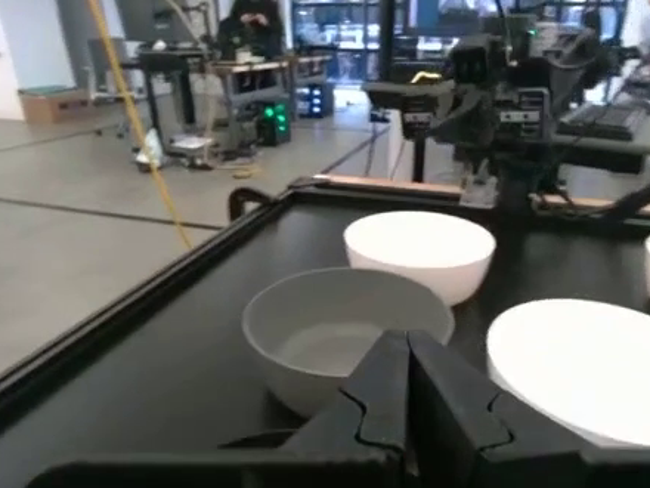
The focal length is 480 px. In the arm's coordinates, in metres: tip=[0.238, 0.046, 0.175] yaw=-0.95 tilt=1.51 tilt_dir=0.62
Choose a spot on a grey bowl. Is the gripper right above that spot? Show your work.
Grey bowl: at (346, 333)
Where the gripper would land: below the picture
Gap right in the picture ≈ -0.024 m
Gap up in the picture ≈ 0.298 m
Picture right, in the arm's axes = (cos(yaw), sin(yaw)) = (cos(-0.95), sin(-0.95)) = (0.582, -0.813)
Picture up, in the arm's axes = (-sin(yaw), cos(yaw)) = (0.813, 0.582)
Move = gap right × picture right + gap up × picture up = -0.024 × (0.582, -0.813) + 0.298 × (0.813, 0.582) = (0.228, 0.193) m
New position = tip + move = (0.238, 0.046) + (0.228, 0.193) = (0.466, 0.239) m
Length of the move = √(0.228² + 0.193²) = 0.299 m
Lined up (within 0.02 m)? 0.299 ≥ 0.02, so no
